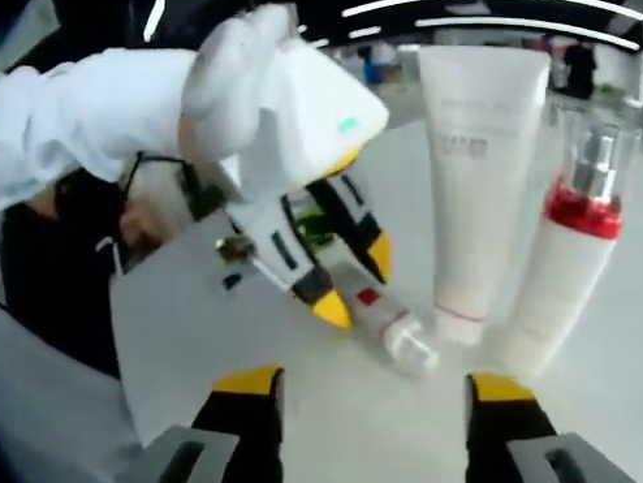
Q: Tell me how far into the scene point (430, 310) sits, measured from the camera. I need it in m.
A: Around 0.206 m.
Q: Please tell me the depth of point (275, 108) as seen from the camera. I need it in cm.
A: The depth is 8.6 cm.
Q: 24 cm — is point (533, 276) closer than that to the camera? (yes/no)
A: Yes.
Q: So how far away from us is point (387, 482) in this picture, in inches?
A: It's about 4.3 in away.
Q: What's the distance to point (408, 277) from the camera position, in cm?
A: Somewhere near 24.2 cm.
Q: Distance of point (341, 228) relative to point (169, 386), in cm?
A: Close to 20.5 cm.
